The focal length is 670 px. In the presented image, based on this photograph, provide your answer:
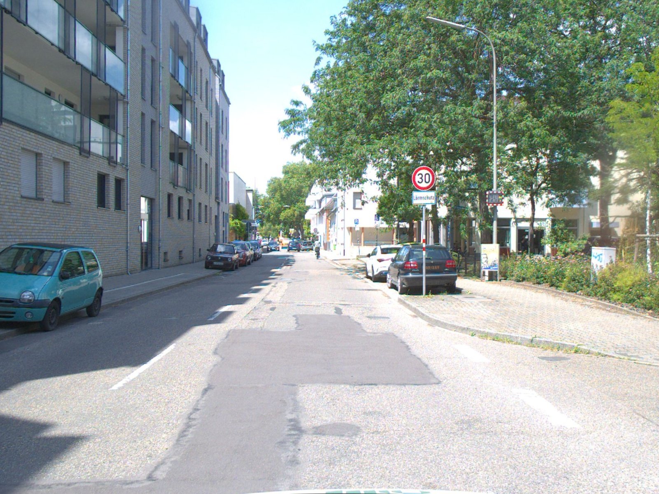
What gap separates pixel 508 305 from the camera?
1496 centimetres

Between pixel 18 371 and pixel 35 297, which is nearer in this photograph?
pixel 18 371

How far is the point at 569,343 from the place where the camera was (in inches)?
383

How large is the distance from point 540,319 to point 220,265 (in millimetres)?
25878

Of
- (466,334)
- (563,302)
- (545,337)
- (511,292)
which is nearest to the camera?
(545,337)

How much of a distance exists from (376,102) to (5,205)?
18.5 metres

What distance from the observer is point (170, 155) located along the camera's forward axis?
35381 millimetres

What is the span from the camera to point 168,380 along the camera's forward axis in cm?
746

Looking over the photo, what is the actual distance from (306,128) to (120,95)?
12301mm

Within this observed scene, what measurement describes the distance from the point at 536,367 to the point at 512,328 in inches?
129

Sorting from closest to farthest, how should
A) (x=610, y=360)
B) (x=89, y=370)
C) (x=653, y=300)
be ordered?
(x=89, y=370) → (x=610, y=360) → (x=653, y=300)

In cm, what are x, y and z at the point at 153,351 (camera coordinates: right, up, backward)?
(-250, -142, -953)

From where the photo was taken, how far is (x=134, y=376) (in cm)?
788

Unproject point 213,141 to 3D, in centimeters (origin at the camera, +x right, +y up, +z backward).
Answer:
(-898, 778, -5170)

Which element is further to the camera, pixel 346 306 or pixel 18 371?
pixel 346 306

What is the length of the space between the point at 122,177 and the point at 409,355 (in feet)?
67.4

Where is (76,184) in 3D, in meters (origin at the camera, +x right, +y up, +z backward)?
(-8.26, 1.95, -21.92)

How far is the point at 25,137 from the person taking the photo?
18.0m

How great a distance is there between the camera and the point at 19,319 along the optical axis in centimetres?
1141

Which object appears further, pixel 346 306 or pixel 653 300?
pixel 346 306

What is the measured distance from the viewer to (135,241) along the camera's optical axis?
94.8ft

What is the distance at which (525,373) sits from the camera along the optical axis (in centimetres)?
780

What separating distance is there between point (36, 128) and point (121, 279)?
24.6 feet
